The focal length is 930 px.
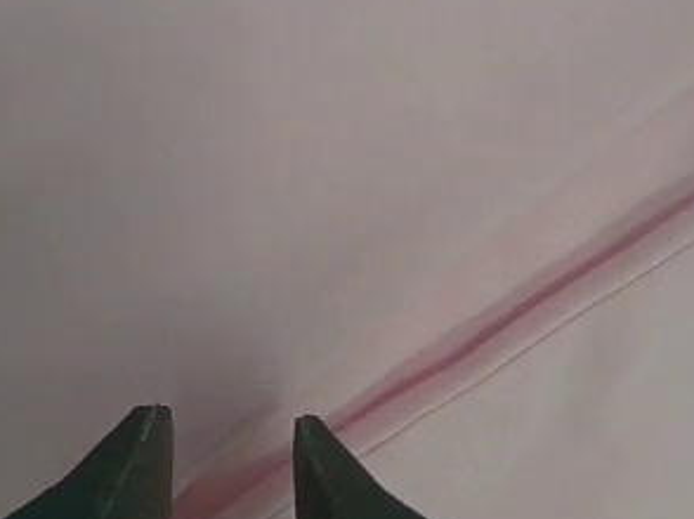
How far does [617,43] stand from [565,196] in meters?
0.026

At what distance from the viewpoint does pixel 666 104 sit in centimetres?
16.5

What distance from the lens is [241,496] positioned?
171 mm

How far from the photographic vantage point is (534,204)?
0.166m

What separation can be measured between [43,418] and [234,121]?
2.50 inches

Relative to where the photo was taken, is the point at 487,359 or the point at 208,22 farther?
the point at 487,359

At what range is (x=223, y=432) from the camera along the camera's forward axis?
0.168 metres

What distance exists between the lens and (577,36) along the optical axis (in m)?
0.159

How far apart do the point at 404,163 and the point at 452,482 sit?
6.2cm

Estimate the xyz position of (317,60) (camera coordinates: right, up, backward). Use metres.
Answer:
(-0.005, 0.032, -0.154)

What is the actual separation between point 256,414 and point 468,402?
0.129ft

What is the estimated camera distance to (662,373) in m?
0.178

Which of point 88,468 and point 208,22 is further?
point 208,22

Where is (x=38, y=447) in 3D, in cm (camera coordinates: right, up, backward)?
(-5.6, -3.4, -16.3)

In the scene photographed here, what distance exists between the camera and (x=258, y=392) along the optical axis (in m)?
0.167

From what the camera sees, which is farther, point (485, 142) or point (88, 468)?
point (485, 142)

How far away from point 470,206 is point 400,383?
0.113 feet

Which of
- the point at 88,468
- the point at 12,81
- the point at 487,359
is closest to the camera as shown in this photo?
the point at 88,468

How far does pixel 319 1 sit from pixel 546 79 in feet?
0.131

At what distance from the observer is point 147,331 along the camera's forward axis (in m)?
0.161

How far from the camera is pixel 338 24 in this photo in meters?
0.153

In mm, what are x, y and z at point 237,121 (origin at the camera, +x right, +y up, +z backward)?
(-18, 23, -154)

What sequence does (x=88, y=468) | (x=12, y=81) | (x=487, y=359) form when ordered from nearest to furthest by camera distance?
(x=88, y=468) → (x=12, y=81) → (x=487, y=359)
